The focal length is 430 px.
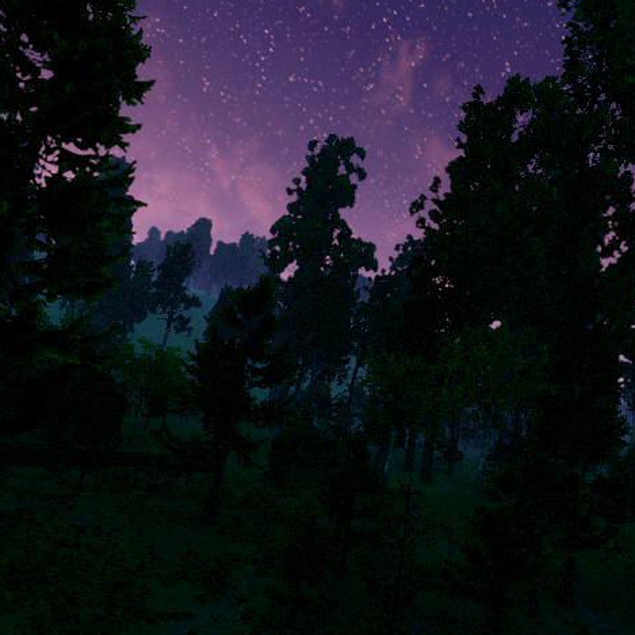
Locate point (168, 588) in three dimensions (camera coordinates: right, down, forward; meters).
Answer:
(-5.95, 11.17, 17.85)

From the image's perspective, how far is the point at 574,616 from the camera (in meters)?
17.6

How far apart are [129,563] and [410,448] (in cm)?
3728

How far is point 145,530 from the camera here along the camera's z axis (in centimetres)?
2228

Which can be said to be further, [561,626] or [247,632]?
[561,626]

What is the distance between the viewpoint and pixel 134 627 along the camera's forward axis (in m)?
15.0

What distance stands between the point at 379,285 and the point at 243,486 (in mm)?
45613

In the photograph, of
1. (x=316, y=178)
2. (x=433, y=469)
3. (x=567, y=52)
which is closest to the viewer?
(x=567, y=52)

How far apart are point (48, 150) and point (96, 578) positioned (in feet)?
53.6

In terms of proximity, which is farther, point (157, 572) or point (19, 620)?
point (157, 572)

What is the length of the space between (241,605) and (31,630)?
21.2ft

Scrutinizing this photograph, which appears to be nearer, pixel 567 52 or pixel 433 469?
pixel 567 52

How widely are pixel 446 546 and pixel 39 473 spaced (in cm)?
2453

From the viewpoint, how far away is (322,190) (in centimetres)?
7785

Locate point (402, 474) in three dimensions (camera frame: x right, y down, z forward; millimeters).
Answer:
(9873, 17752, 46755)

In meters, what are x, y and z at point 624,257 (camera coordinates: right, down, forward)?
(28.31, -5.36, 37.15)

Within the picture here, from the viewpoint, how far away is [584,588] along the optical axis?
19.9m

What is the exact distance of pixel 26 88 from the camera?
17982 mm

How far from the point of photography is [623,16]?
39617mm

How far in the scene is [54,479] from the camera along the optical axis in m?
26.8

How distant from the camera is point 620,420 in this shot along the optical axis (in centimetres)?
7014

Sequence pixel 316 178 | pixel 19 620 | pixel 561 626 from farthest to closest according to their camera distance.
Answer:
pixel 316 178 → pixel 561 626 → pixel 19 620

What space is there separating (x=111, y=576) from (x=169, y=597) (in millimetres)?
2706
